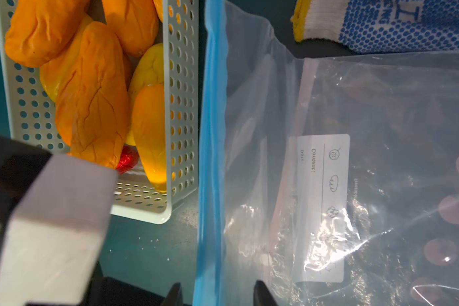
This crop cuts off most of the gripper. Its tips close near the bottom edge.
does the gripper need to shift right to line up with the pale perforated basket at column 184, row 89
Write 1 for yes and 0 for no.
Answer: 0
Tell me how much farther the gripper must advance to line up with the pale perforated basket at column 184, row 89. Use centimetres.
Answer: 18.4
